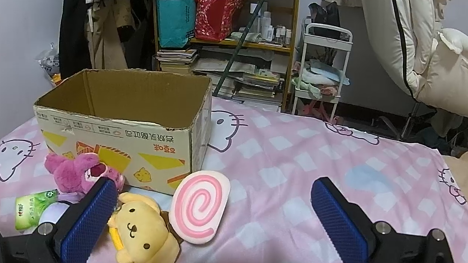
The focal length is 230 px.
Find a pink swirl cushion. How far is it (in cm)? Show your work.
Pixel: (201, 208)
Opposite edges: (172, 197), (223, 213)
Size in the image = √((223 - 172)² + (213 - 197)²) = 53 px
Physical size ≈ 5.3 cm
Distance = focal length × physical size / size in the image = 230 × 5.3 / 53 = 23.0 cm
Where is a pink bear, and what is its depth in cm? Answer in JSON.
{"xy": [81, 171], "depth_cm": 24.6}
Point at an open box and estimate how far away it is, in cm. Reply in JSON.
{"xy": [122, 111], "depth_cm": 40.4}
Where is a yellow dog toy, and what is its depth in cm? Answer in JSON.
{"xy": [141, 234], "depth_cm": 20.5}
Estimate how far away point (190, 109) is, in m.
0.38
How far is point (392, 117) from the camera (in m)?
1.16
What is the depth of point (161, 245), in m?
0.20
